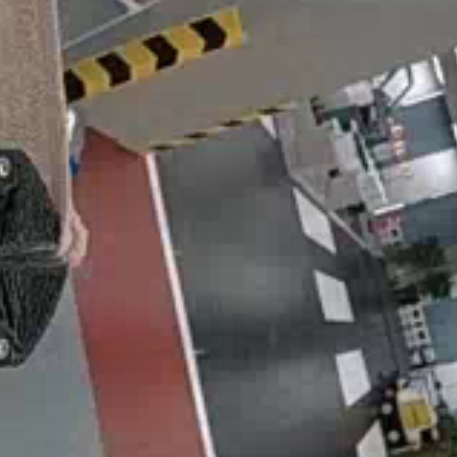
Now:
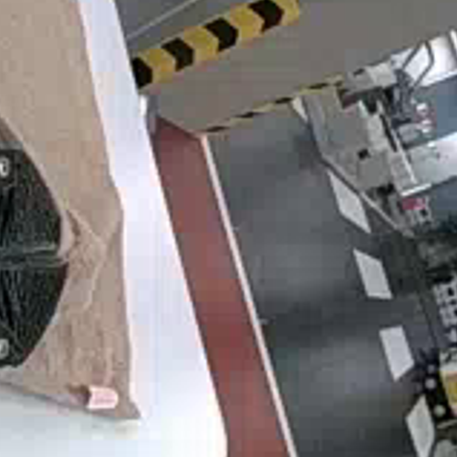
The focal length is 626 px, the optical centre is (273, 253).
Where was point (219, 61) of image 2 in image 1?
[159, 80]
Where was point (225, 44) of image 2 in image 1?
[164, 63]
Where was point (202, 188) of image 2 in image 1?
[142, 208]
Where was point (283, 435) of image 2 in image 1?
out of view
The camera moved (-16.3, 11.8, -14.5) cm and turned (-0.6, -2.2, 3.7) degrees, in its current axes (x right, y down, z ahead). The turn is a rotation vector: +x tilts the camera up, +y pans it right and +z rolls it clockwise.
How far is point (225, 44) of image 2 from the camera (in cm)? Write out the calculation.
In image 1: (164, 63)
Lens distortion: small
Without the rotation = (164, 63) rotated by (0.6, 2.2, -3.7) degrees = (176, 64)
Disparity in x = 176 − 225 = -49 px
Pixels from centre = 176 − 273 = -97 px
Depth = (focal length × move right − pixels from centre × move ahead) ÷ disparity = (626 × (-16.3) − (-97) × (-14.5)) ÷ (-49) = (-10203.8 − 1406.5) ÷ (-49) = -11610.3 ÷ (-49) = 236.9 cm
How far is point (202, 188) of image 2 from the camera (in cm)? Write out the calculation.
In image 1: (142, 208)
Lens distortion: small
Without the rotation = (142, 208) rotated by (0.6, 2.2, -3.7) degrees = (164, 209)
Disparity in x = 164 − 202 = -38 px
Pixels from centre = 164 − 273 = -109 px
Depth = (focal length × move right − pixels from centre × move ahead) ÷ disparity = (626 × (-16.3) − (-109) × (-14.5)) ÷ (-38) = (-10203.8 − 1580.5) ÷ (-38) = -11784.3 ÷ (-38) = 310.1 cm
